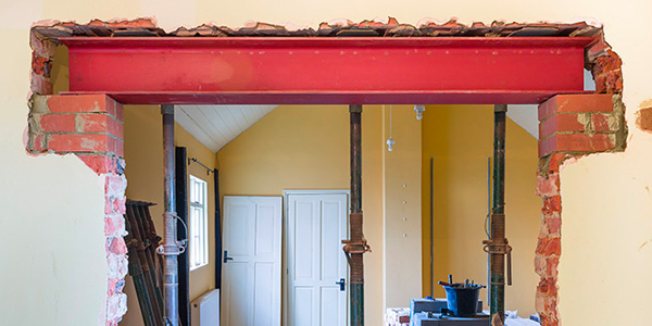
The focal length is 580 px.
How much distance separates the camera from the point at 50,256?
2.39m

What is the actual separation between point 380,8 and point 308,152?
5.45 metres

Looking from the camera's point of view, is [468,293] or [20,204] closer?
[20,204]

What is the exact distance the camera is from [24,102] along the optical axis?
2.41 metres

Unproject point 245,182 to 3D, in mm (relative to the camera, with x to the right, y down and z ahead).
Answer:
(-1083, 254, 7824)

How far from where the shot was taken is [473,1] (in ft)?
8.07

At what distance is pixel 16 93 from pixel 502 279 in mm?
2403

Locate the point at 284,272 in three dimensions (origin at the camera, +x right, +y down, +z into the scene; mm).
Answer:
(-556, 1451, 7770)

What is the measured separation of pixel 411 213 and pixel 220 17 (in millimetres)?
5142

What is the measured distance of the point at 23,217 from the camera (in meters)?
2.40

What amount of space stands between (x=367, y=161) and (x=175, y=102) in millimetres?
5213

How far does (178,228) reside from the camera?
5449 mm

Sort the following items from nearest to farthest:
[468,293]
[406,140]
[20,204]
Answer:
1. [20,204]
2. [468,293]
3. [406,140]

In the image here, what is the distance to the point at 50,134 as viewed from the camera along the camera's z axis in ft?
7.93

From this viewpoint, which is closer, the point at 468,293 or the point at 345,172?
the point at 468,293

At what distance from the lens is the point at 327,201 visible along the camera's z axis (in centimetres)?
779

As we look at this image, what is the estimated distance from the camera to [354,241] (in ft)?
9.55

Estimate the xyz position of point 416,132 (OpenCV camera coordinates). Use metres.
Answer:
(1.14, -0.39, 7.34)

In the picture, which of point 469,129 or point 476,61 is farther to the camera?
point 469,129

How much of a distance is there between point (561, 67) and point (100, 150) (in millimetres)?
1951

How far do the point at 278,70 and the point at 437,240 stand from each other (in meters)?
5.52

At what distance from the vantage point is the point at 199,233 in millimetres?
6957

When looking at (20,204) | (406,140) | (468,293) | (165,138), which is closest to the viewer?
(20,204)
